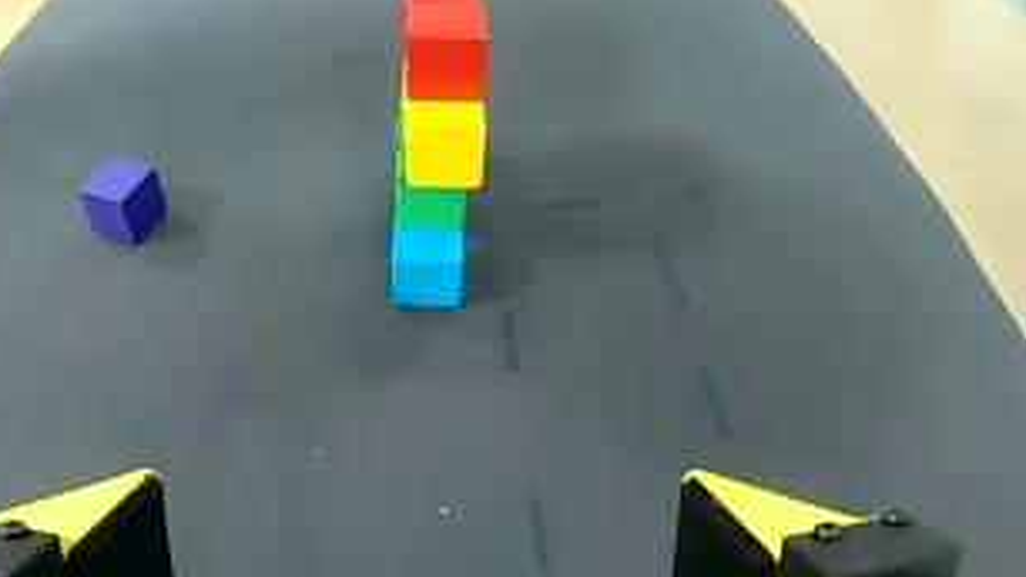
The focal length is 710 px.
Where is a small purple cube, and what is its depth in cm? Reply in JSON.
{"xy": [125, 192], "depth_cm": 32.0}
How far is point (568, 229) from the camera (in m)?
0.35
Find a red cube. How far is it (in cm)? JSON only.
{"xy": [444, 31], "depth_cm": 25.9}
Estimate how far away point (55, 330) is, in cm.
29.5
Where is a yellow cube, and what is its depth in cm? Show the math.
Location: (444, 132)
Edges: (444, 102), (444, 186)
Size in pixels = 186 − 102 = 84 px
Real size ≈ 3.2 cm
Distance from the camera = focal length × real size ÷ size in pixels = 710 × 3.2 ÷ 84 = 27.0 cm
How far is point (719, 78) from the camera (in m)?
0.47
